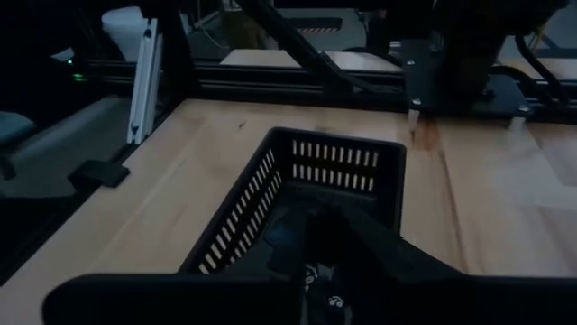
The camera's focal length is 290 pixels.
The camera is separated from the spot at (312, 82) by 39.6 centimeters.
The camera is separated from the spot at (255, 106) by 38.7 centimeters.
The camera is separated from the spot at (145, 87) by 34.6 centimeters.
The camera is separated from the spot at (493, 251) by 21.5 centimeters.
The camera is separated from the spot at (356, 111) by 36.5 centimeters.
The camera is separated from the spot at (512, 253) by 21.3 centimeters.
